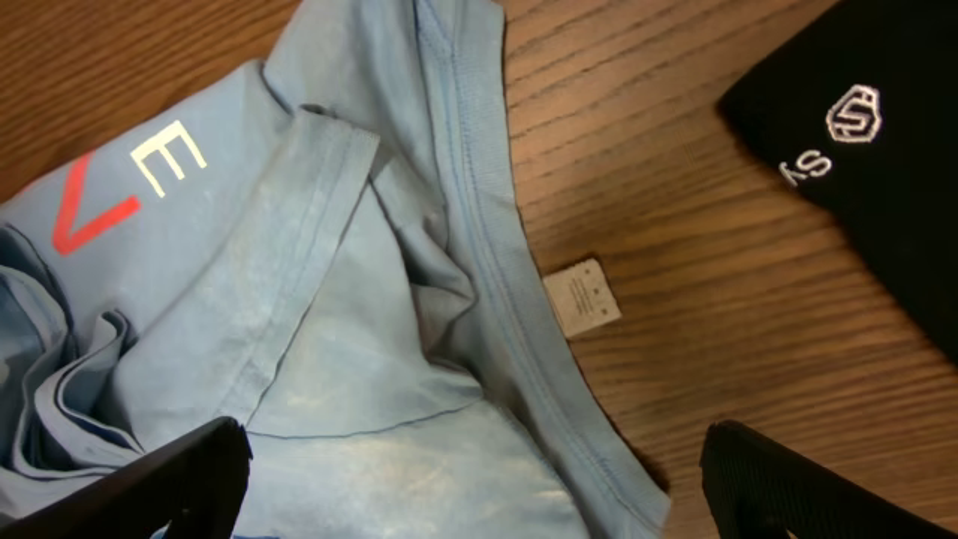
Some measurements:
**Question:** If the image is cropped to the columns between its left edge and the white logo's center, is the small white tag at pixel (x=581, y=294)'s center inside the crop?
a. yes
b. no
**Answer:** a.

**Question:** Tap the small white tag at pixel (x=581, y=294) on its right side, camera view. Does the small white tag at pixel (x=581, y=294) end up farther or closer, relative to the white logo?
a. farther
b. closer
**Answer:** a.

